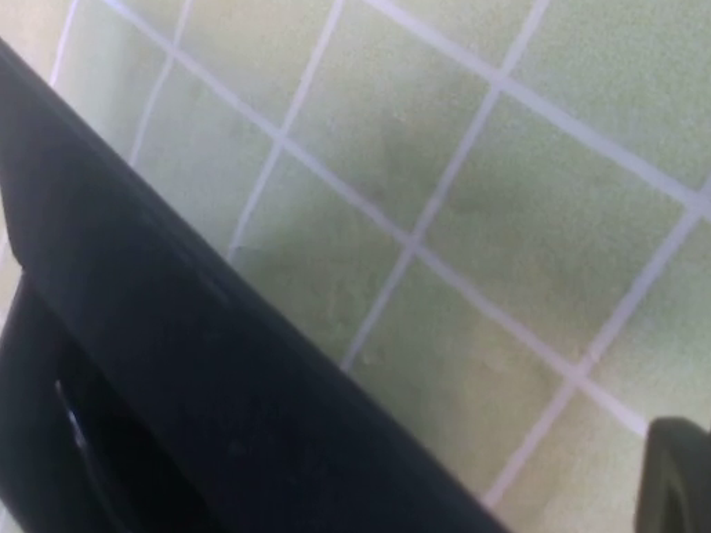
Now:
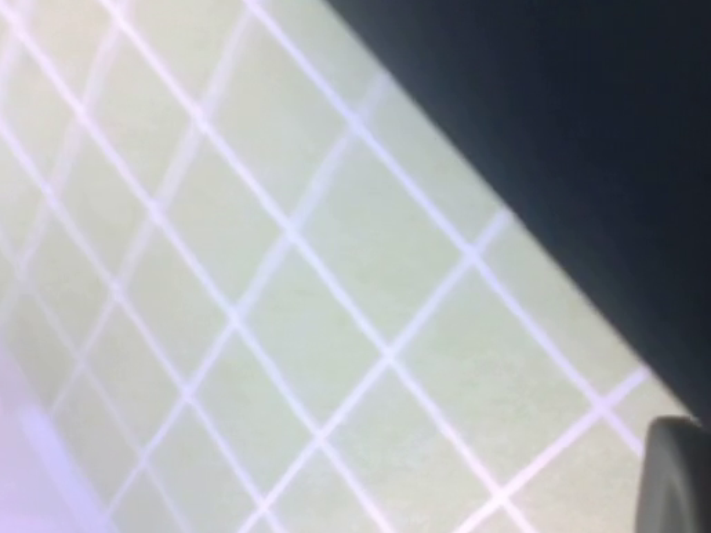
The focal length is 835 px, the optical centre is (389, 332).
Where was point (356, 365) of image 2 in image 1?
out of view
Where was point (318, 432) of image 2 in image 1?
out of view
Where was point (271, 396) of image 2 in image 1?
out of view
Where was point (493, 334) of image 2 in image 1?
out of view
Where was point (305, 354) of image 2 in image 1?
out of view
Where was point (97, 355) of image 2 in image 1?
out of view
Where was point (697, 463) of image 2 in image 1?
on the gripper
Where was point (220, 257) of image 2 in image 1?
out of view
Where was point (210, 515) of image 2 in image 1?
out of view
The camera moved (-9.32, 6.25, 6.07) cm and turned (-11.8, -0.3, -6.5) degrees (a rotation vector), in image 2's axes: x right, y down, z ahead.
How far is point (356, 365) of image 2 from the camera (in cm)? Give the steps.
Match in image 1: out of view, so can't triangulate
Depth by eye: about 24.1 cm
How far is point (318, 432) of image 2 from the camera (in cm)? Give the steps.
Match in image 1: out of view, so can't triangulate
Depth by eye: about 25.9 cm
